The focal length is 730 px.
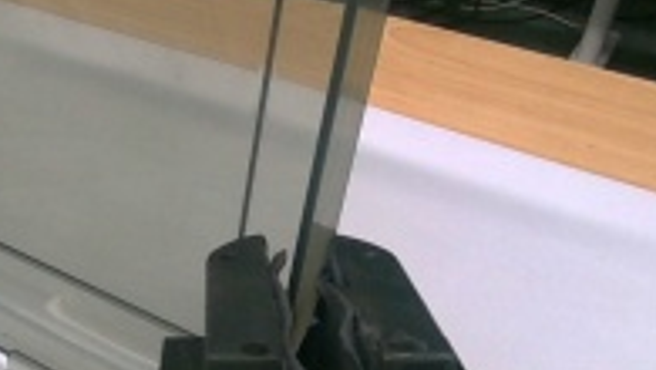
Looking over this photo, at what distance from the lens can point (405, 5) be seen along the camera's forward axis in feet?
5.740

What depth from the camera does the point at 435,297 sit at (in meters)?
0.189

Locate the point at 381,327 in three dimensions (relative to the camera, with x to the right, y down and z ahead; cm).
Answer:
(0.6, 1.6, 8.1)

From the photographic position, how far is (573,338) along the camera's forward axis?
18.2 centimetres

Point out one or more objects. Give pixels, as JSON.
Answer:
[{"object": "smoky transparent plastic lid", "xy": [25, 136]}]

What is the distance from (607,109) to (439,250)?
0.126m

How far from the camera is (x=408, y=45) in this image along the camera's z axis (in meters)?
0.323

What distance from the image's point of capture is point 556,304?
0.190 metres

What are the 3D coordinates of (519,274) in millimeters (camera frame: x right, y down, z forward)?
(49, 24, 197)

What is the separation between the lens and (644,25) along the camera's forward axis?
173.3 cm

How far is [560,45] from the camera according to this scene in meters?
1.644

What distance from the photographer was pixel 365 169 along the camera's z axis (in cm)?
22.5

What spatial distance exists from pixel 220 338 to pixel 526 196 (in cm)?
16.1
